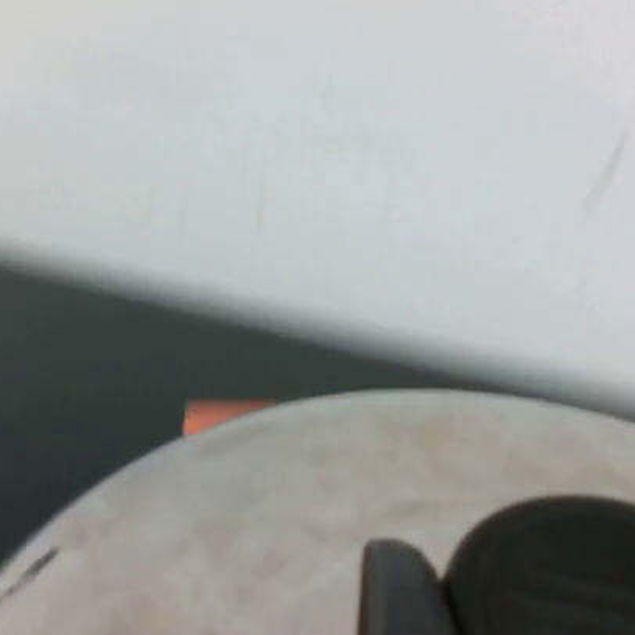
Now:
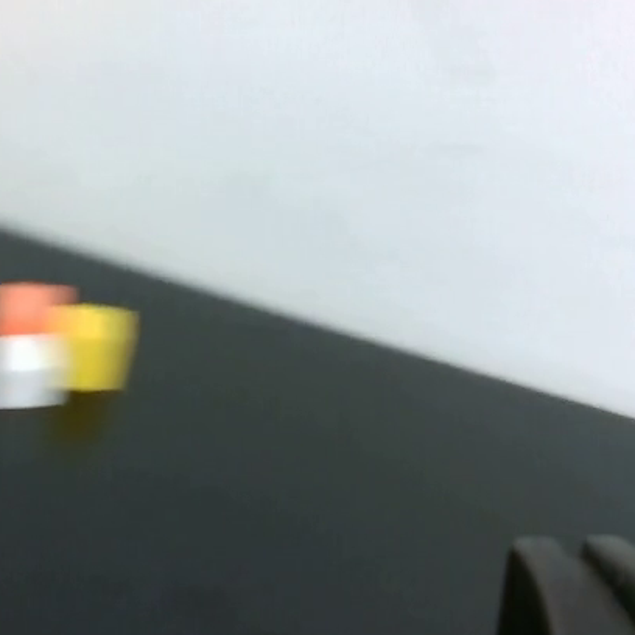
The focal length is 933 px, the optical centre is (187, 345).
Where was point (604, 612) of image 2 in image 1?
on the gripper
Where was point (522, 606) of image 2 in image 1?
on the gripper
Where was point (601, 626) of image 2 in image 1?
on the gripper
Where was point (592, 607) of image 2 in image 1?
on the gripper
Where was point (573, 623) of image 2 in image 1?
on the gripper
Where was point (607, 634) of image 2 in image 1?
on the gripper
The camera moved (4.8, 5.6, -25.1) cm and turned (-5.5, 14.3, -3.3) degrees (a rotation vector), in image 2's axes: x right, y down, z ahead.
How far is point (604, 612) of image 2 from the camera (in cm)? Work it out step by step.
In image 1: it moves with the camera, so can't triangulate
Depth ≈ 9.3 cm
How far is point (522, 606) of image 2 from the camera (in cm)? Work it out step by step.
In image 1: it moves with the camera, so can't triangulate
Depth ≈ 10.7 cm
